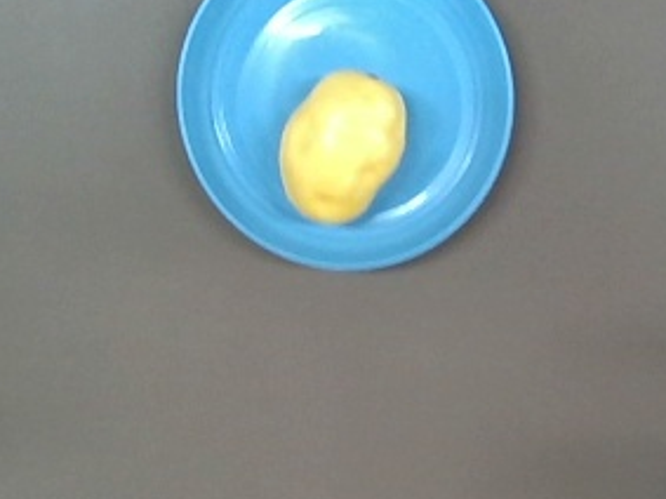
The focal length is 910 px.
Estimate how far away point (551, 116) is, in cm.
56.5
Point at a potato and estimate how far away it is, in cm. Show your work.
Pixel: (347, 147)
Edges: (296, 206), (387, 83)
Apparent span = √((387 - 296)² + (206 - 83)²) = 153 px
Real span ≈ 9.0 cm
Distance from the camera = focal length · real span / apparent span = 910 · 9.0 / 153 = 53.5 cm
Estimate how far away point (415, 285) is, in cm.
59.4
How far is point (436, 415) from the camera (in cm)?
61.8
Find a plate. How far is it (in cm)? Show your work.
Pixel: (229, 45)
Edges: (177, 97), (516, 97)
Apparent span = 516 - 177 = 339 px
Real span ≈ 20.3 cm
Distance from the camera = focal length · real span / apparent span = 910 · 20.3 / 339 = 54.5 cm
